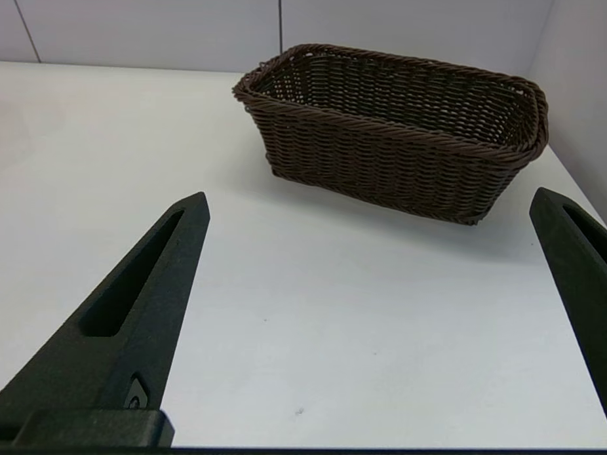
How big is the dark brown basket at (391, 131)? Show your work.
Real size: about 26.2 cm
Opposite edges: (236, 99), (535, 159)
Apparent size = sqrt((535 - 236)^2 + (159 - 99)^2) = 305 px
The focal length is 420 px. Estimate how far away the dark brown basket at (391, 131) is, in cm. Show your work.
Distance from the camera = focal length * real size / apparent size = 420 * 26.2 / 305 = 36.1 cm
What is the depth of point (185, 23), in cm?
65.6
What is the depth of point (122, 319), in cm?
8.5
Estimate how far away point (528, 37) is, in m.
0.65
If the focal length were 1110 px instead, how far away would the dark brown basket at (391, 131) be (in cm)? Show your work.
Distance from the camera = focal length * real size / apparent size = 1110 * 26.2 / 305 = 95.4 cm
